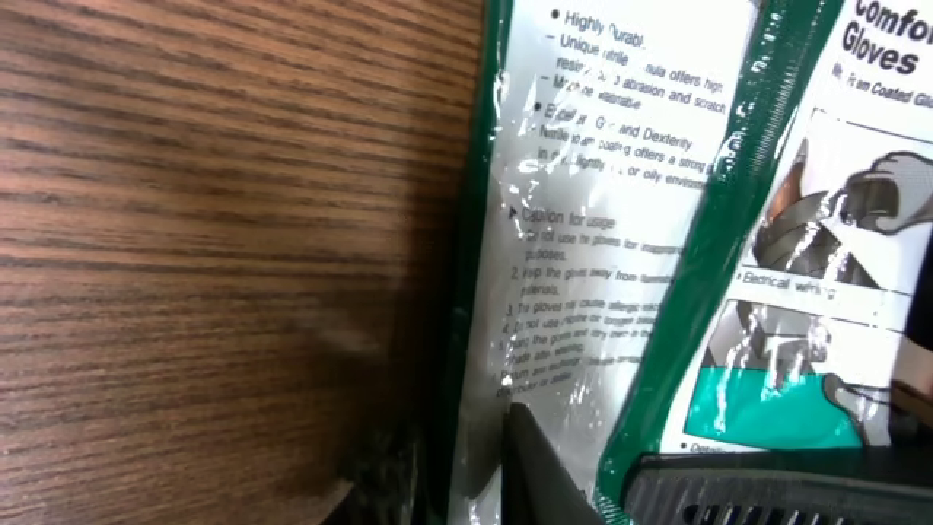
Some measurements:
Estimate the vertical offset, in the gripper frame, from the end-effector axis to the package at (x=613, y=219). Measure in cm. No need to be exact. up 4
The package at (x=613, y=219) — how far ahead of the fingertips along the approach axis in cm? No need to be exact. 2
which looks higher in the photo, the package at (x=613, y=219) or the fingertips the package at (x=613, y=219)
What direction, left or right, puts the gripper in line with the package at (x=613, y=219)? right
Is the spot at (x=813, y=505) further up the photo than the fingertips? no
